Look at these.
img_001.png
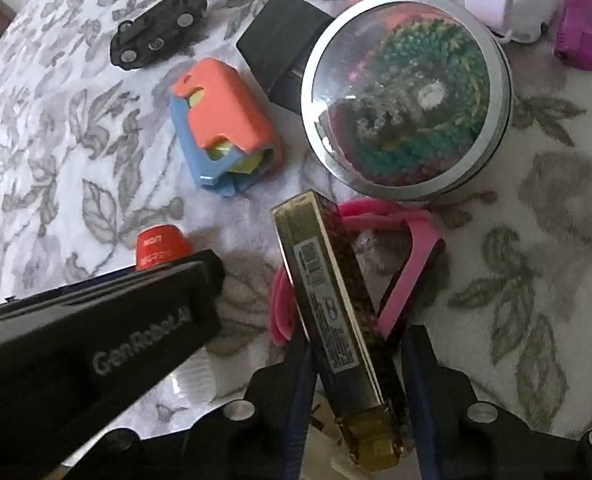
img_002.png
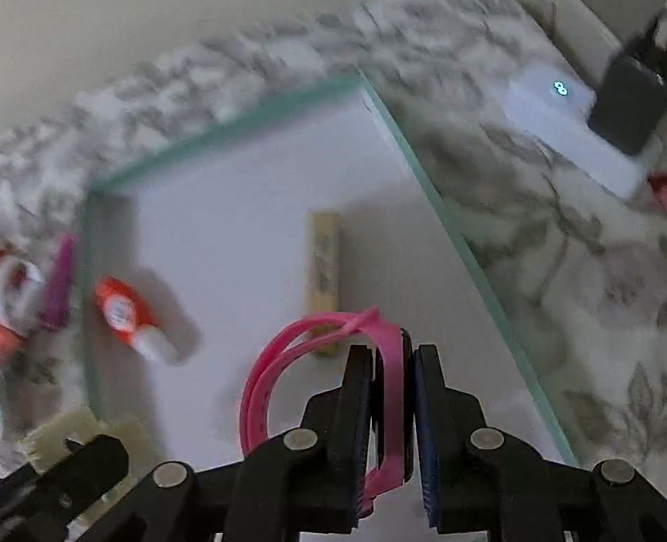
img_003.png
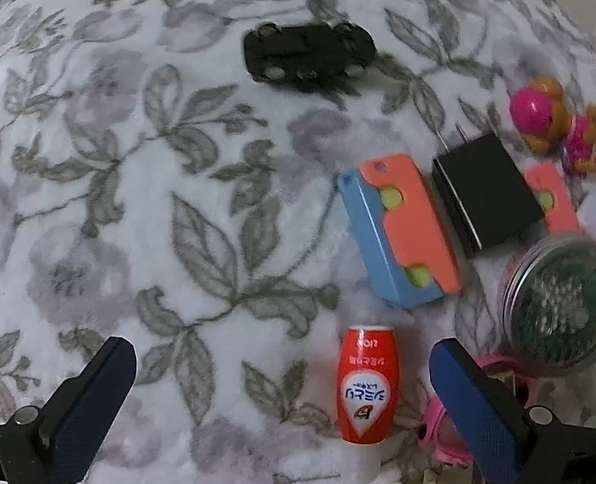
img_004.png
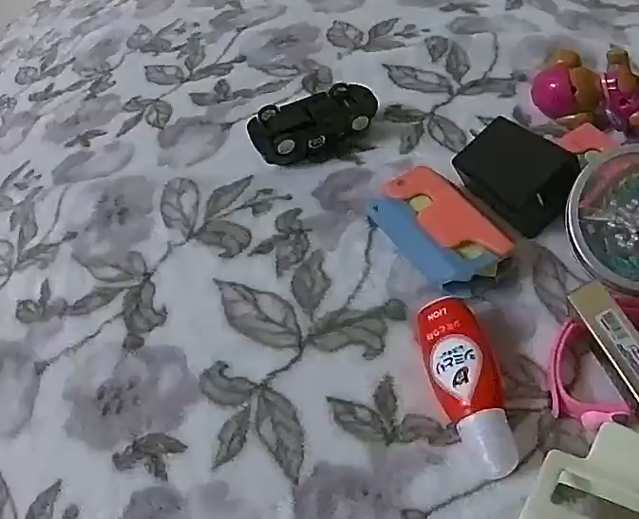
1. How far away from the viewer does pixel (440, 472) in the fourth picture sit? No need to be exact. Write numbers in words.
two hundred eleven millimetres
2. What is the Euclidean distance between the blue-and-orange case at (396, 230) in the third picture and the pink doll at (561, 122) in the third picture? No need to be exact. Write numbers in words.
one hundred thirty-four millimetres
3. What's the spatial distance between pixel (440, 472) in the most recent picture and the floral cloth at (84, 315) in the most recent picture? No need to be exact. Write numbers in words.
two hundred eight millimetres
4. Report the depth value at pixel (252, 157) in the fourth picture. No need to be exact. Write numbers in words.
three hundred fifty-two millimetres
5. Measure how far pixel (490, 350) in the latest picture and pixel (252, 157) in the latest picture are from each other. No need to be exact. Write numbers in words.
one hundred ninety-six millimetres
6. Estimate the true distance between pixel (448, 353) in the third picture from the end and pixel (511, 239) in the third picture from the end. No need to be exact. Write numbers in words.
eighty millimetres
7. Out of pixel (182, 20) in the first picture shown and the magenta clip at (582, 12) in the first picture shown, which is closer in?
the magenta clip at (582, 12) in the first picture shown
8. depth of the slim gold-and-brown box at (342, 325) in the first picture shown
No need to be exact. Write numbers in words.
one hundred six millimetres
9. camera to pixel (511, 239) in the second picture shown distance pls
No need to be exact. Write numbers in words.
two hundred thirty-eight millimetres
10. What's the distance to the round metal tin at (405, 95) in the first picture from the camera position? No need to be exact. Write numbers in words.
one hundred nineteen millimetres
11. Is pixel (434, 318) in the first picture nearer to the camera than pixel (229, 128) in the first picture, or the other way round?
pixel (434, 318) in the first picture
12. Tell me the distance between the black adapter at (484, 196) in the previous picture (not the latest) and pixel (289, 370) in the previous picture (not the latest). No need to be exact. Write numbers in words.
one hundred twenty-one millimetres
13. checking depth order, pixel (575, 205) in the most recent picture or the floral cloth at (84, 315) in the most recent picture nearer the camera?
pixel (575, 205) in the most recent picture
